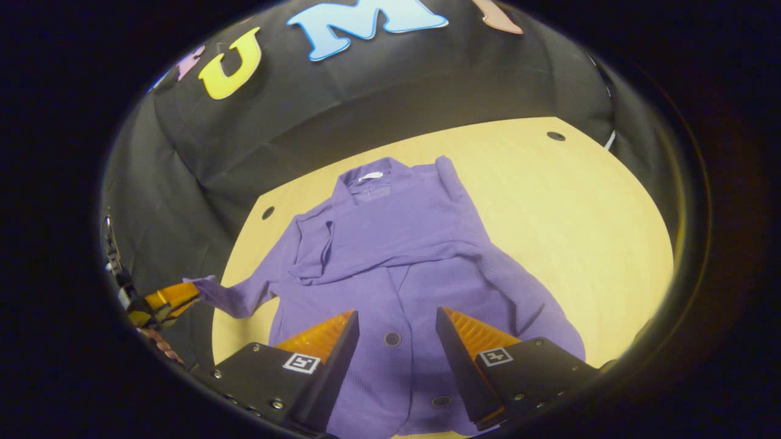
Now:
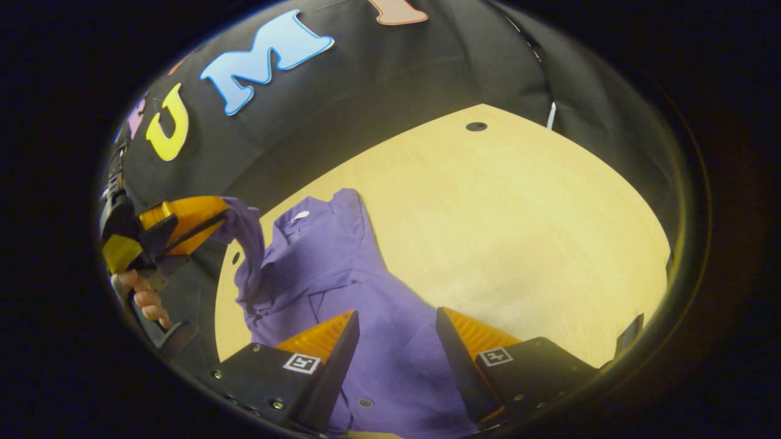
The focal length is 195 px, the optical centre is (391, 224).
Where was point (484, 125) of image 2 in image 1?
[563, 137]
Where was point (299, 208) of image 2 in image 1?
[371, 167]
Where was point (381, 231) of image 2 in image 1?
[482, 207]
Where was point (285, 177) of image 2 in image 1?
[353, 137]
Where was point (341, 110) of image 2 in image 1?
[436, 85]
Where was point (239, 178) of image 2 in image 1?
[297, 128]
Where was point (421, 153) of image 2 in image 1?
[509, 145]
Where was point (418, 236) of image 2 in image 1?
[521, 218]
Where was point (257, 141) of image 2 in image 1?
[334, 92]
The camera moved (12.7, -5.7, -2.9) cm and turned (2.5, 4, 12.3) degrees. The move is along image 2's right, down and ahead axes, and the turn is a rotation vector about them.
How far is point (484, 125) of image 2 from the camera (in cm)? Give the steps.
Same point in image 1: (563, 137)
Lens distortion: too large to triangulate
Depth ≈ 37.5 cm
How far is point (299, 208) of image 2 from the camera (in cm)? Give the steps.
Same point in image 1: (371, 167)
Lens distortion: too large to triangulate
Depth ≈ 43.5 cm
